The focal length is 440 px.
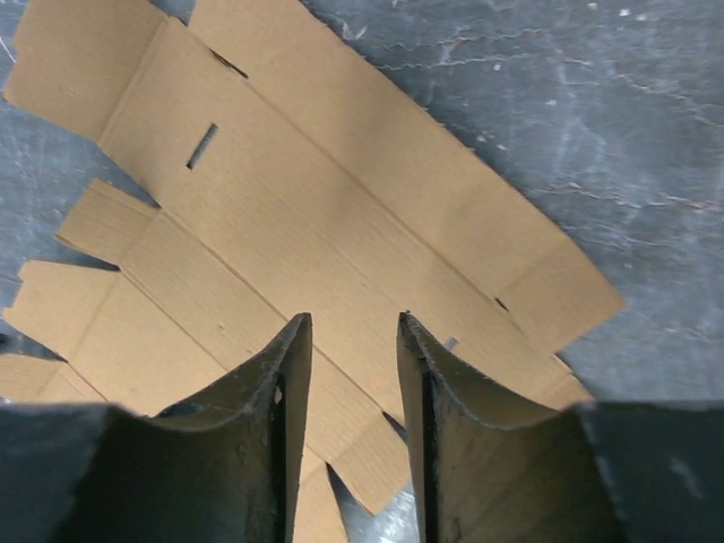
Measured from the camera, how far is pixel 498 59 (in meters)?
0.205

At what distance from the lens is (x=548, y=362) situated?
228 millimetres

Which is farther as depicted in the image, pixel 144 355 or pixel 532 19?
pixel 144 355

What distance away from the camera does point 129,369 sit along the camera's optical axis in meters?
0.293

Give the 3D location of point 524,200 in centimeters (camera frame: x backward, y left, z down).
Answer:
(-21.5, -8.0, -3.5)

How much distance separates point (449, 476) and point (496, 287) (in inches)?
6.47

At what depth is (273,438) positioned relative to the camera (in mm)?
86

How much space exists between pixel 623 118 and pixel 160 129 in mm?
241

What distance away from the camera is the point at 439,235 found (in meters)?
0.228

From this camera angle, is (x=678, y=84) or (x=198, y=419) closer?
(x=198, y=419)

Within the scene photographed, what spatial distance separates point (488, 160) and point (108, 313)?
0.824 ft

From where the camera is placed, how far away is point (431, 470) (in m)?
0.092

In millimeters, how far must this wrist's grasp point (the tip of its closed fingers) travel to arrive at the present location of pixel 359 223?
98

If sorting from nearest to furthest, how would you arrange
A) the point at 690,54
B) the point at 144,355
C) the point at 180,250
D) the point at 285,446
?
the point at 285,446, the point at 690,54, the point at 180,250, the point at 144,355

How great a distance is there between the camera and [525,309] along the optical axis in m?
0.226

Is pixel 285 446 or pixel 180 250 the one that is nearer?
pixel 285 446

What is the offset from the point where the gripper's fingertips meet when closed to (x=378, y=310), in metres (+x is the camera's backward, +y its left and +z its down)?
(-0.095, -0.012, 0.003)

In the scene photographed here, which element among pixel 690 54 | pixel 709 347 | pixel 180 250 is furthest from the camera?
pixel 180 250

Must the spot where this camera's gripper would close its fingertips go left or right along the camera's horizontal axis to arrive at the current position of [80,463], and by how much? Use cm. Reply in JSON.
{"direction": "left", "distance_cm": 1.9}

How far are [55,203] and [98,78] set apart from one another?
87 mm

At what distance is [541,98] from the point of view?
20.5 cm

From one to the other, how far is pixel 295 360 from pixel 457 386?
0.157ft

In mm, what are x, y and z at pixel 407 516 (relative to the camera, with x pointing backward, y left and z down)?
(-267, -29, 148)

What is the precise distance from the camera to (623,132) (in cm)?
20.0

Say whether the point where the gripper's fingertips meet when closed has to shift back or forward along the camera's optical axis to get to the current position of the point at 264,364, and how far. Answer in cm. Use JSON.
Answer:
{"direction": "back", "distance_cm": 4.9}

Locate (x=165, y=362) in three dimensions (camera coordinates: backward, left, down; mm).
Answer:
(-284, 125, 58)

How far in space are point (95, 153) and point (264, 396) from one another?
252 millimetres
